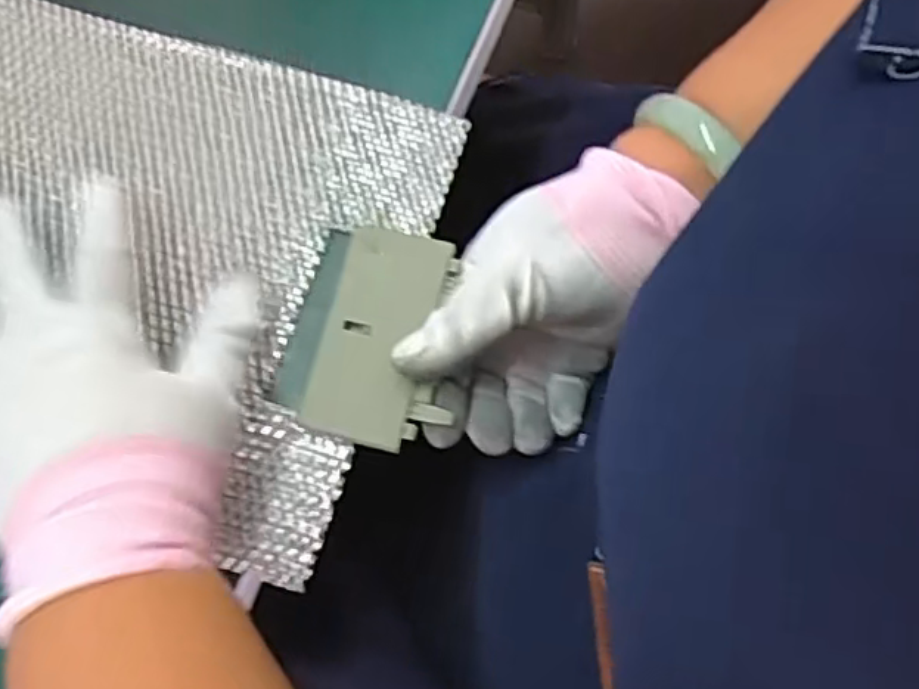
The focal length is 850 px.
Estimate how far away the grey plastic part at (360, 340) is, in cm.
33.9
